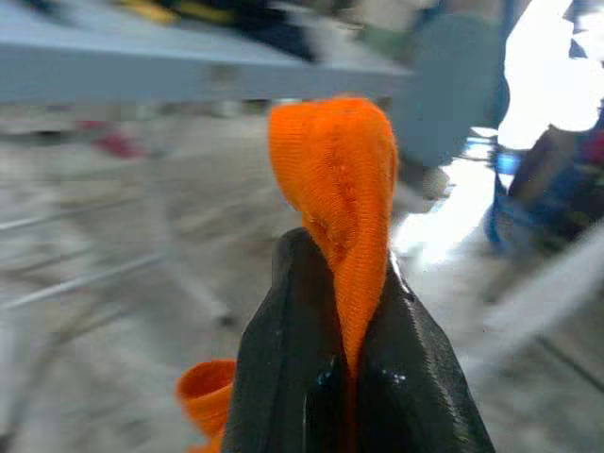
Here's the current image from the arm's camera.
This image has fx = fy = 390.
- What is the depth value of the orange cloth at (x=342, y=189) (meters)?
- The estimated depth of the orange cloth at (x=342, y=189) from the camera is 0.063 m.
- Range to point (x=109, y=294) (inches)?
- From the lens, point (x=109, y=294) is about 36.5 in away.
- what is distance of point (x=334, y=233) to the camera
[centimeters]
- The depth of point (x=334, y=233) is 6.5 cm.
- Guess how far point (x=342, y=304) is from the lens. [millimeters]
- From the viewpoint of this photo, point (x=342, y=304) is 63 mm away.
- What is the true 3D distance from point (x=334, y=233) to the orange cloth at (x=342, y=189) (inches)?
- In the real scene, point (x=334, y=233) and the orange cloth at (x=342, y=189) are separated by 0.3 in, point to point.
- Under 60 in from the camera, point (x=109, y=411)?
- Yes
